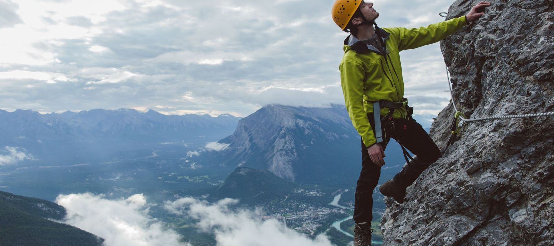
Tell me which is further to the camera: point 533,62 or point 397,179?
point 397,179

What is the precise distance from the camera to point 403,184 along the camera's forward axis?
727 cm

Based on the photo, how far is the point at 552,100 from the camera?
4.76m

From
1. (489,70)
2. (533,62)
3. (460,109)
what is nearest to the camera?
(533,62)

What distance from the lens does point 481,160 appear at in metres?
5.35

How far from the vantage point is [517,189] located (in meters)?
4.94

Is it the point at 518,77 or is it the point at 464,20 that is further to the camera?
the point at 464,20

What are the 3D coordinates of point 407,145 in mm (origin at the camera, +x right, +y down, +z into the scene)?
(2636, 443, 6458)

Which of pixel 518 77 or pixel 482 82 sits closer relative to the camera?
pixel 518 77

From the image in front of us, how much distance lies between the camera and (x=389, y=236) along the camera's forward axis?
23.6ft

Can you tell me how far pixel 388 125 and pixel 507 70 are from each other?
2143 millimetres

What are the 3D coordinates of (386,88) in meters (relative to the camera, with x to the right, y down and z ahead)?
(2.00, -0.62, 5.82)

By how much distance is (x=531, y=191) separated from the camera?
4756mm

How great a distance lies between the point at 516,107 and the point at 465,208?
180 cm

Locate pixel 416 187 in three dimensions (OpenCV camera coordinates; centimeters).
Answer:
(304, 135, 696)

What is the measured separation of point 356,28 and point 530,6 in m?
2.83

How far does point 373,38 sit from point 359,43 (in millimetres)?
338

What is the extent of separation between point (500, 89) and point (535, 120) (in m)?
0.99

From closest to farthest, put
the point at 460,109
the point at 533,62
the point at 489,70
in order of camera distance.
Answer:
the point at 533,62
the point at 489,70
the point at 460,109

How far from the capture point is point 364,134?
5.55 metres

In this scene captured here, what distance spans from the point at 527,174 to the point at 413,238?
7.26 ft

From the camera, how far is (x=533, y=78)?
506 centimetres

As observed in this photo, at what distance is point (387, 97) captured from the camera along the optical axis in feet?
19.0
